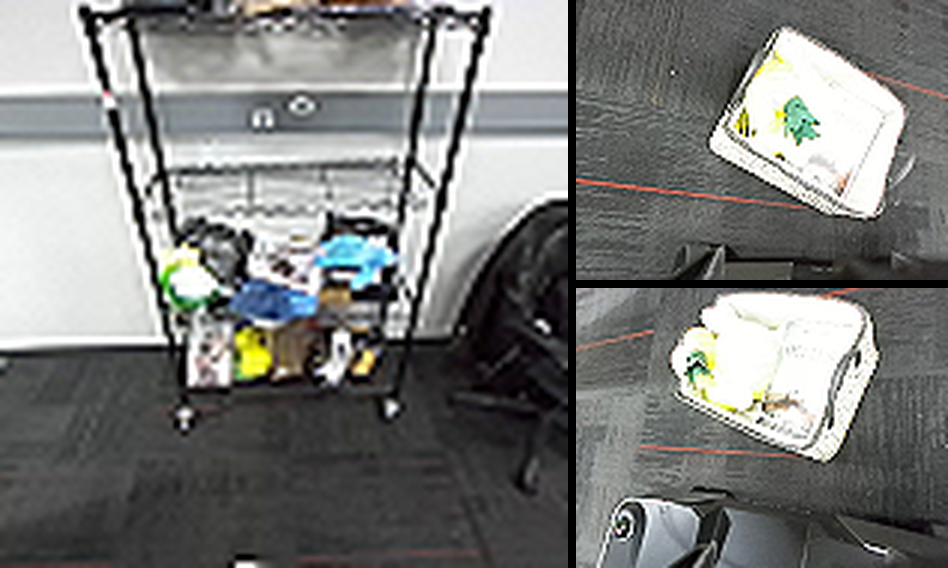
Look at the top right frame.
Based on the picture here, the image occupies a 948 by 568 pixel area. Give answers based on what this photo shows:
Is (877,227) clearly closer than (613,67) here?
No

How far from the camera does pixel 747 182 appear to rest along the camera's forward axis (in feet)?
2.208

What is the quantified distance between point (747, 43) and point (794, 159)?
367 millimetres

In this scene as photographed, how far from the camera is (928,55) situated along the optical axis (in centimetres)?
97.9

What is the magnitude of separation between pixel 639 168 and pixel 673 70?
0.251m

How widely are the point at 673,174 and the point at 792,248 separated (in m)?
0.356

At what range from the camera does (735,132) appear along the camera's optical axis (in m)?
0.504

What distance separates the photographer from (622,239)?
556 millimetres

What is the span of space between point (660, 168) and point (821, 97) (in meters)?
0.393

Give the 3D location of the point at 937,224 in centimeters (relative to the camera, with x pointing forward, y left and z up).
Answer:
(85.8, -56.5, -27.4)

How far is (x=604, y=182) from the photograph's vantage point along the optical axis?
56.4 centimetres

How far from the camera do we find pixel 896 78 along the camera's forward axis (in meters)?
0.905

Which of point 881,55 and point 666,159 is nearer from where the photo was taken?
point 666,159

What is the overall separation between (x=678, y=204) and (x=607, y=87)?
309mm

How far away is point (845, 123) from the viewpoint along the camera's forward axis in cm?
68.2

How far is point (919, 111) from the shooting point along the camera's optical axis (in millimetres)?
918

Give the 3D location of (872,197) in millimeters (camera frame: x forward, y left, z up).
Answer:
(594, -245, -130)

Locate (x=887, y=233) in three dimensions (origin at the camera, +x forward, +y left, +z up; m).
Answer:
(0.789, -0.371, -0.279)

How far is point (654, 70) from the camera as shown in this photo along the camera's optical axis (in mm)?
643

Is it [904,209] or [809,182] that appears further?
[904,209]

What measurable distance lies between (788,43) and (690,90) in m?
0.263
